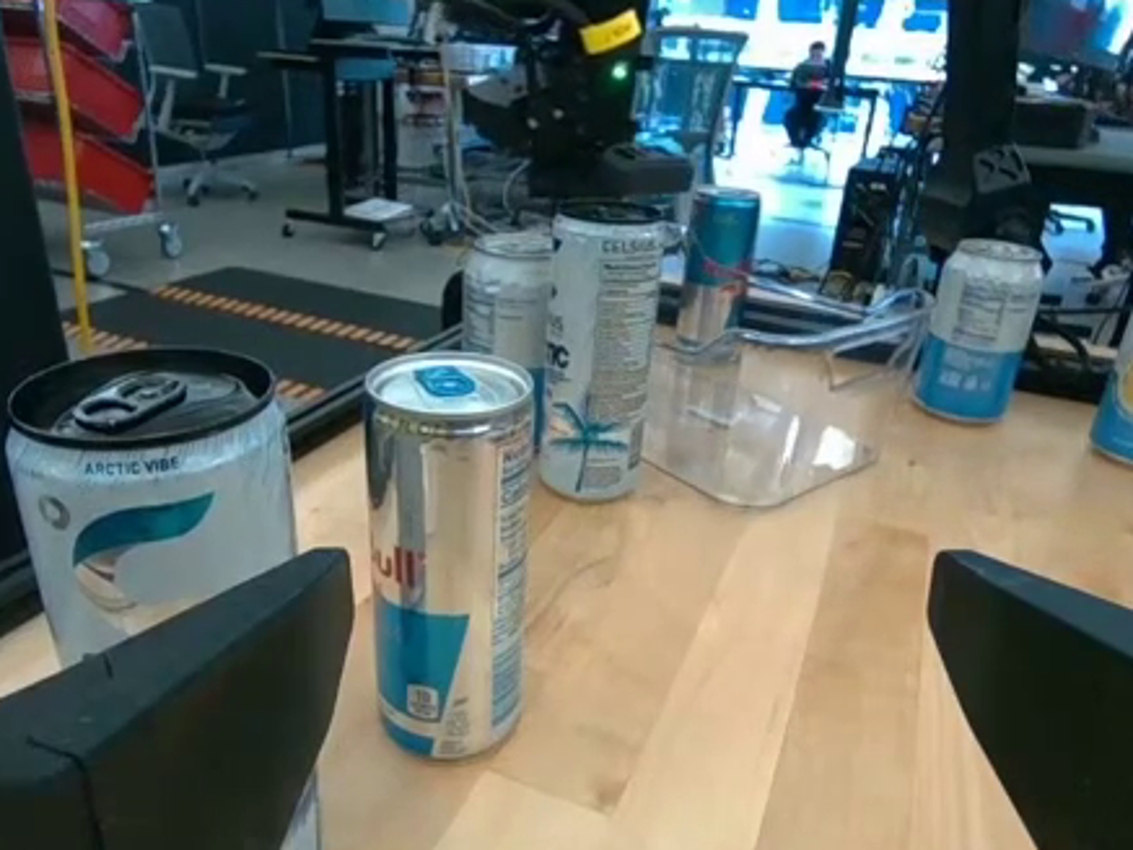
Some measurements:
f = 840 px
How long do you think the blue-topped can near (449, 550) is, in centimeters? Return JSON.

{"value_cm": 14.2}

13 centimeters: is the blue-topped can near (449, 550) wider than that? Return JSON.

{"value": false}

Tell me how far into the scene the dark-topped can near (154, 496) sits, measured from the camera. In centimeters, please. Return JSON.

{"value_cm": 17.1}

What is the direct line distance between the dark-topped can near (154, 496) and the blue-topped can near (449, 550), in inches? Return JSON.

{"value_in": 4.0}

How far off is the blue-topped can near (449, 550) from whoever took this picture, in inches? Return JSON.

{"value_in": 10.2}

